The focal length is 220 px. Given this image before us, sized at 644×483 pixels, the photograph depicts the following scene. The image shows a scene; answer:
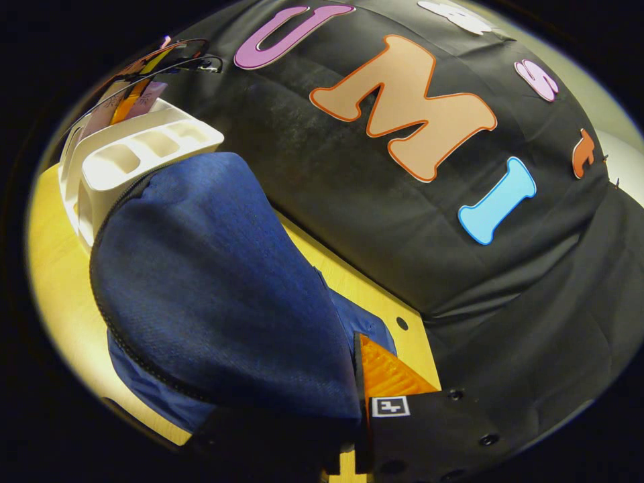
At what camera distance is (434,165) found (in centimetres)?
40.7

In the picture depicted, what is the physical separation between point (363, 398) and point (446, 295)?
2.147ft

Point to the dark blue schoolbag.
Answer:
(210,289)

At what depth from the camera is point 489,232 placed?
1.543 feet

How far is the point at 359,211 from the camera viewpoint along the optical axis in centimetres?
49.3

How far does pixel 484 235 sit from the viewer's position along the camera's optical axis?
0.48 metres

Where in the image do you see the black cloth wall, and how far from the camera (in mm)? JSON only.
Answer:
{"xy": [524, 302], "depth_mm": 511}

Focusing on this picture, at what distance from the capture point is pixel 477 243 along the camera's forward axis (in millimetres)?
493

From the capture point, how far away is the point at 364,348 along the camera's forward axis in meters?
0.12

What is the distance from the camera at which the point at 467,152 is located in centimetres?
38.0

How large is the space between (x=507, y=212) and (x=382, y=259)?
1.314ft

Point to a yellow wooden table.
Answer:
(56, 267)

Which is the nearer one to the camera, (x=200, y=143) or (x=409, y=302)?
(x=200, y=143)

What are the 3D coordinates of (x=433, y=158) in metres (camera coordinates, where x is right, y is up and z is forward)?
(0.238, 0.211, 0.397)

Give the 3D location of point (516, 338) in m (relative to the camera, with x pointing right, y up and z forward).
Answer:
(0.693, -0.405, 0.467)

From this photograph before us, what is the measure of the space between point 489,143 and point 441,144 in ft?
0.47

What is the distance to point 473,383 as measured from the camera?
0.49m

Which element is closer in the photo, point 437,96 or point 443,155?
point 437,96

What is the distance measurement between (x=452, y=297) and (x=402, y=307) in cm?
17.8

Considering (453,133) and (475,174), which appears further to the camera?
(475,174)
